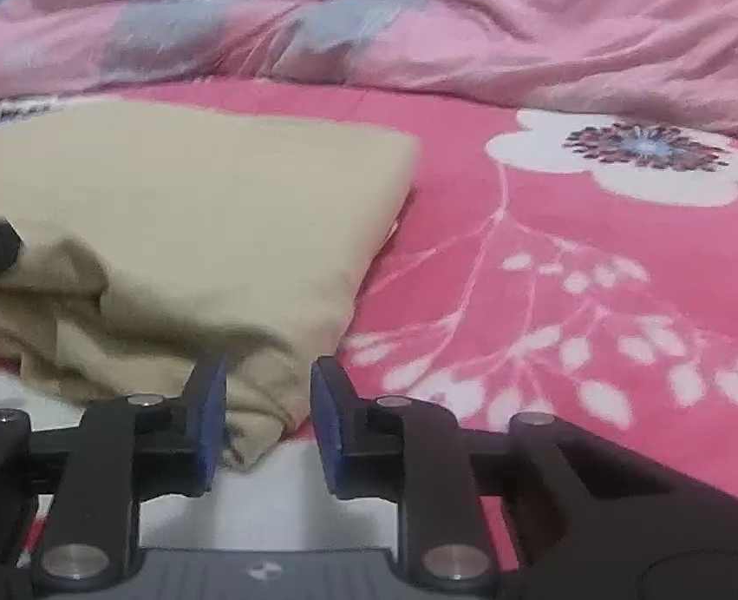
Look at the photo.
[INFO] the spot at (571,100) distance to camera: 545 mm
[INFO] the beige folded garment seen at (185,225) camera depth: 230 mm
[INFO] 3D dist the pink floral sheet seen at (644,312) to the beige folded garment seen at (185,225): 180 mm
